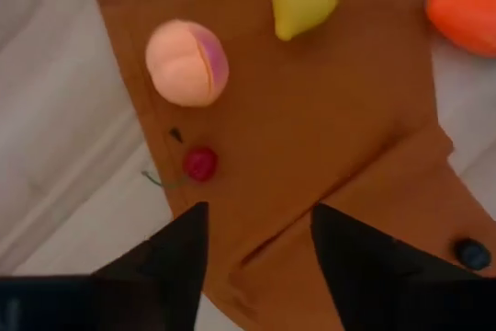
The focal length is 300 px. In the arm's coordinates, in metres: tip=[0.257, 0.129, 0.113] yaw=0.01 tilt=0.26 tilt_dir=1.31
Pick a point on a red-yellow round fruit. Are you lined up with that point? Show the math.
Red-yellow round fruit: pixel (186, 62)
Where the gripper would land: (237, 178)
Offset right in the image ~ -0.033 m
Offset up in the image ~ 0.075 m
Image right, in the arm's axes = (cos(yaw), sin(yaw)) = (cos(0.01), sin(0.01)) = (1.000, 0.010)
Image up, in the arm's axes = (-sin(yaw), cos(yaw)) = (-0.010, 1.000)
Move = offset right * image right + offset up * image up = -0.033 * (1.000, 0.010) + 0.075 * (-0.010, 1.000) = (-0.034, 0.075) m
Target = tip + move = (0.257, 0.129) + (-0.034, 0.075) = (0.223, 0.204) m
Length of the move = sqrt((-0.034)**2 + 0.075**2) = 0.082 m
Lined up (within 0.02 m)? 0.082 >= 0.02, so no
